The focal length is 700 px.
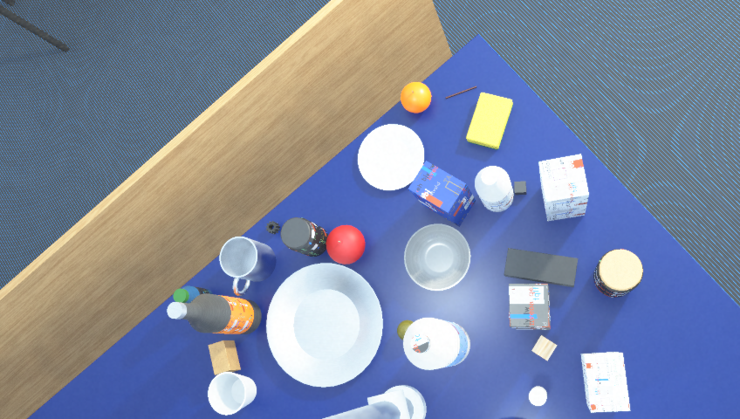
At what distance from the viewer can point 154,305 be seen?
2157mm

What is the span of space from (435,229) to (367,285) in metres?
0.185

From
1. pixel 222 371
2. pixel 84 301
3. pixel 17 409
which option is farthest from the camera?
pixel 17 409

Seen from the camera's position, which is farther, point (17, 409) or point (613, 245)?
point (17, 409)

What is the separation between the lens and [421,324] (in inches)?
46.86

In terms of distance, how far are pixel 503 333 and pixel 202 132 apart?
785 mm

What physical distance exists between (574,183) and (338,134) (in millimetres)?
938

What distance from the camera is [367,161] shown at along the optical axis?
5.018ft

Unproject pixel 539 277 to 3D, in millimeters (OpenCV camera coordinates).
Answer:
(330, 132, 1368)

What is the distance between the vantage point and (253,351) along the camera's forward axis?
1.526 metres

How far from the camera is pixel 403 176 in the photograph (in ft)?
4.928

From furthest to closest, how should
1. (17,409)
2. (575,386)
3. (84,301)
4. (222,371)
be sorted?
(17,409)
(84,301)
(222,371)
(575,386)

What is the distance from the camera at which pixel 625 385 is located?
45.69 inches

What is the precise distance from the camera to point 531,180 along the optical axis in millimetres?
1441

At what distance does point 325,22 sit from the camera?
5.045 ft

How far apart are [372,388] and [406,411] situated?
17.2 centimetres

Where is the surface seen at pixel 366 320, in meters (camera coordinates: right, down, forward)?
(-0.008, 0.232, 1.466)

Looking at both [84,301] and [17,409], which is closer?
[84,301]

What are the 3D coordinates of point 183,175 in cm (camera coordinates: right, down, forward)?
(-44.2, -8.2, 166.7)

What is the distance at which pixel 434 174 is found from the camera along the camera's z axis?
1329 mm

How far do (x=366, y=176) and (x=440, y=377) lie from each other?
1.470ft

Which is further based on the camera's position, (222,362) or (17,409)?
(17,409)

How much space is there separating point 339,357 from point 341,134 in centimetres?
77.6
